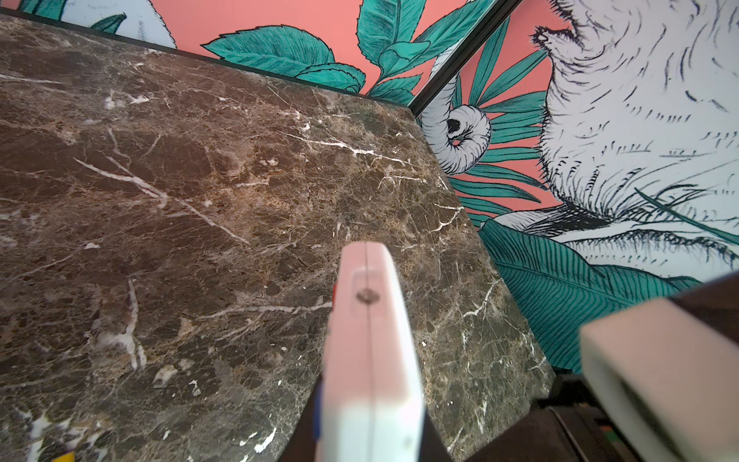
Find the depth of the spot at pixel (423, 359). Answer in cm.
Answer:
37.1 centimetres
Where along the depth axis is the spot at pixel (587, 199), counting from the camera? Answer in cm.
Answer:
52.6 centimetres
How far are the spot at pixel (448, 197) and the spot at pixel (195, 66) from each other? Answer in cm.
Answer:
53.5 centimetres
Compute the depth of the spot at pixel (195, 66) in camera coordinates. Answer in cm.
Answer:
37.2 centimetres
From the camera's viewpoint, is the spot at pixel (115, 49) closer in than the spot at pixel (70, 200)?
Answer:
no
